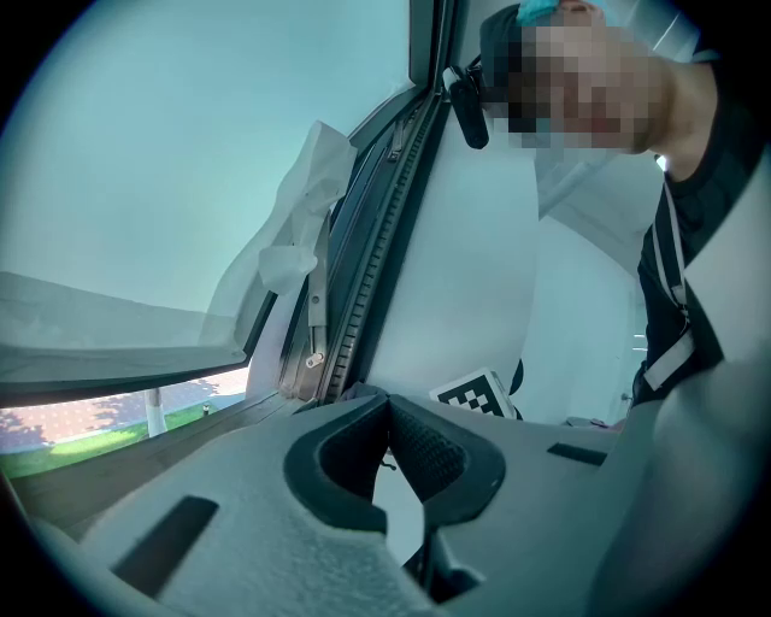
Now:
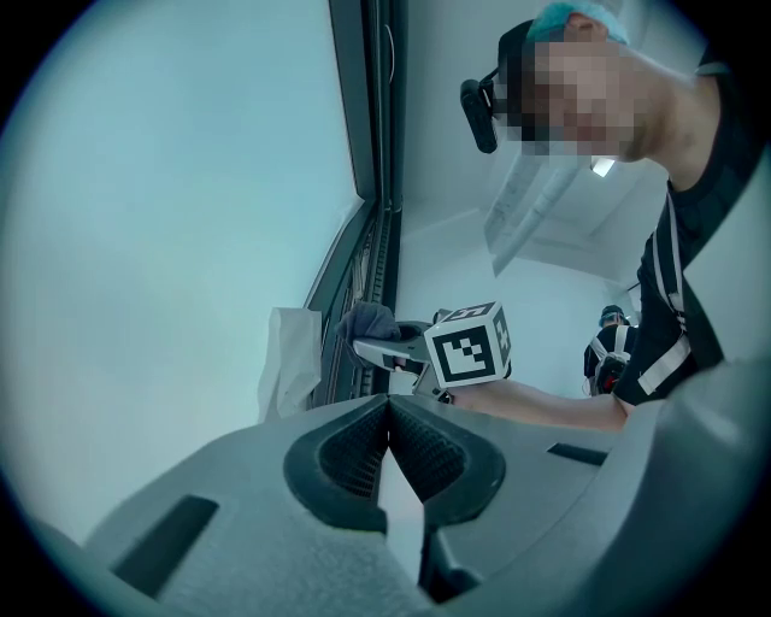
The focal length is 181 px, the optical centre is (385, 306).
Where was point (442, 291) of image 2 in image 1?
[481, 171]
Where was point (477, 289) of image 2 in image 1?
[516, 181]
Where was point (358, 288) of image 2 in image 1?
[397, 144]
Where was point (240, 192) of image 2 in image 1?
out of view
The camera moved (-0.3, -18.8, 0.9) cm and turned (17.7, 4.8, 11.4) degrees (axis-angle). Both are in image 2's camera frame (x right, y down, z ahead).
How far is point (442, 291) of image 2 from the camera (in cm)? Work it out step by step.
In image 1: (481, 171)
Lens distortion: too large to triangulate
Estimated depth ≈ 42.0 cm
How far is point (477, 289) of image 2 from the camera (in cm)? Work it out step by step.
In image 1: (516, 181)
Lens distortion: too large to triangulate
Estimated depth ≈ 41.8 cm
